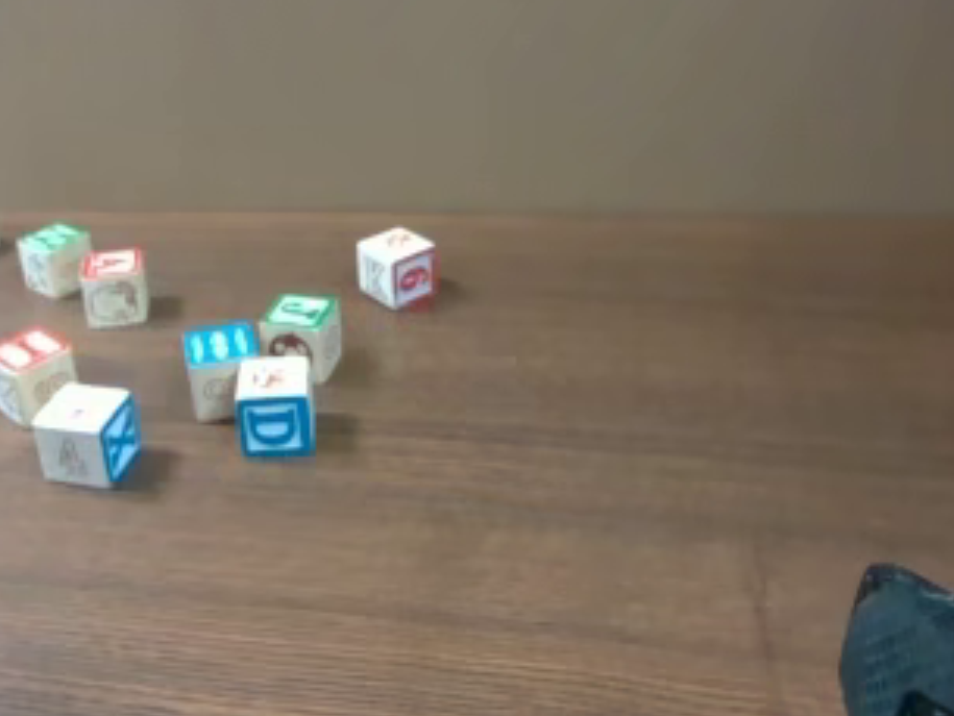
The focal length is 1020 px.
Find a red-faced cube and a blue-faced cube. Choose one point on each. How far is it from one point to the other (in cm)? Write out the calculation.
Red-faced cube: pixel (29, 364), depth ≈ 43.7 cm
Blue-faced cube: pixel (273, 386), depth ≈ 41.0 cm
Offset in the image plane ≈ 10.8 cm
Depth offset = 43.7 - 41.0 = 2.7 cm
Distance = √(offset in the image plane² + depth offset²) = √(10.8² + 2.7²) = 11.1 cm
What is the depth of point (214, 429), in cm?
43.7
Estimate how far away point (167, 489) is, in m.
0.403
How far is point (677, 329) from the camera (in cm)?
48.8
